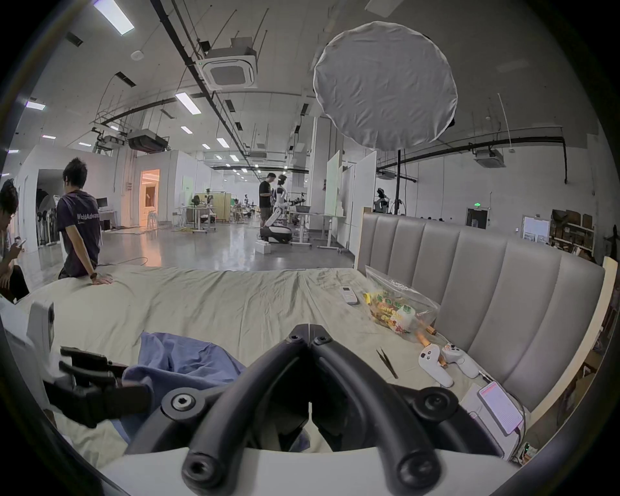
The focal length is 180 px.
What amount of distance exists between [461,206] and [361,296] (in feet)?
25.033

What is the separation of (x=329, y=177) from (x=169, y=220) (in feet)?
19.108

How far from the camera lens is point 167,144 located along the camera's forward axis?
4906 millimetres

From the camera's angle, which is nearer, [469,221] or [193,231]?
[193,231]

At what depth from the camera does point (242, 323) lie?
508 millimetres

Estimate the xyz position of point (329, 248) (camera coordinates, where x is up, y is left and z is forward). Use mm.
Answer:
(0, -410, 3945)

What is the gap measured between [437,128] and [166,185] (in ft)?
25.216

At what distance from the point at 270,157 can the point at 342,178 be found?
14.183 feet

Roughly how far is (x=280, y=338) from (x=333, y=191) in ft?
12.647

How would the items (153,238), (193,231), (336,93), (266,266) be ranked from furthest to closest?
(193,231)
(153,238)
(266,266)
(336,93)

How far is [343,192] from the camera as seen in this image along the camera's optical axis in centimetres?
398.2

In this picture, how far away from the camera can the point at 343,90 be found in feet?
2.607

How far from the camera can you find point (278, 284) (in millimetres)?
821

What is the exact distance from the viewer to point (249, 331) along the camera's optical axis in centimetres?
47.6

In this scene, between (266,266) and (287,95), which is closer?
(266,266)

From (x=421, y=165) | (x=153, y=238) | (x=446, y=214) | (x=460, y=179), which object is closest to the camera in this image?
(x=153, y=238)

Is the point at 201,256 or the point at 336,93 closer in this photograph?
the point at 336,93

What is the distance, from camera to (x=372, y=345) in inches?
17.68

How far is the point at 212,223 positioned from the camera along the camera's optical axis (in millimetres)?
6175

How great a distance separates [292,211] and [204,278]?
11.276 ft

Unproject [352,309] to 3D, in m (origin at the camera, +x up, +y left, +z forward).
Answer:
(-0.225, -0.152, 0.632)

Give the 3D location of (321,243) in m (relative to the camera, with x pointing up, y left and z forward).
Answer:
(0.107, -0.272, 4.320)

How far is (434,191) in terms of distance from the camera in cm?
670.2
